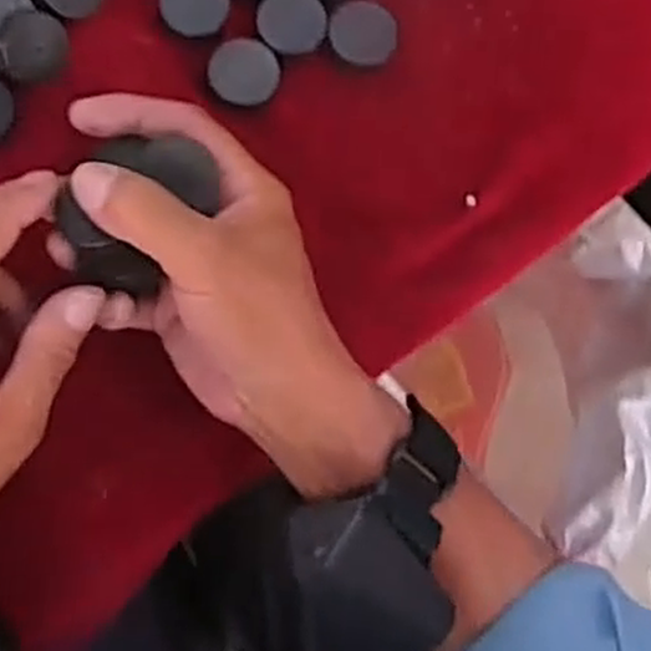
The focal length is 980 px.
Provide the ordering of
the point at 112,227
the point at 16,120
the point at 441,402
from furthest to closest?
the point at 441,402
the point at 16,120
the point at 112,227

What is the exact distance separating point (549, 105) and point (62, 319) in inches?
10.31

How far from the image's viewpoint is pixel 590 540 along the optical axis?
2.214 feet

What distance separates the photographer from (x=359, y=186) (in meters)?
0.454

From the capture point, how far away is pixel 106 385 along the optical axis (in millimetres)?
409

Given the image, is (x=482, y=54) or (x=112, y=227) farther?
(x=482, y=54)

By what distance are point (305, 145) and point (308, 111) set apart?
0.056 feet

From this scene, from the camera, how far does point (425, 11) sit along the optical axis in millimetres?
473

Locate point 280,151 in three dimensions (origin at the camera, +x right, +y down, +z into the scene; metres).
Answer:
(-0.021, -0.080, 0.446)

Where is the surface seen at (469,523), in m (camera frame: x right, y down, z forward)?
(0.055, 0.076, 0.382)

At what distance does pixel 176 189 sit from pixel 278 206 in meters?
0.044

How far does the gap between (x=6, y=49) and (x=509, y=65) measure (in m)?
0.237

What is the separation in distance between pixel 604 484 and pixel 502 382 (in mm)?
340

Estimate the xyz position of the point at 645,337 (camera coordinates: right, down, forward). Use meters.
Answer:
(0.240, 0.009, 0.760)

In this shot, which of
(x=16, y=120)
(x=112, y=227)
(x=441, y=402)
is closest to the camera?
(x=112, y=227)

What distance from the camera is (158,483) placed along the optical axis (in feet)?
1.445

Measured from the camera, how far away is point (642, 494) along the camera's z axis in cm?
68.5

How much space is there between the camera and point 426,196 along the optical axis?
0.461 meters

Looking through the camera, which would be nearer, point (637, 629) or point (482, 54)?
point (637, 629)

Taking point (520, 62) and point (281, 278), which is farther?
point (520, 62)

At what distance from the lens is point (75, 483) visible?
414 mm

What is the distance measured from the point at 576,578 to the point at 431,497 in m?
0.069

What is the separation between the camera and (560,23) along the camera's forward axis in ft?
1.590
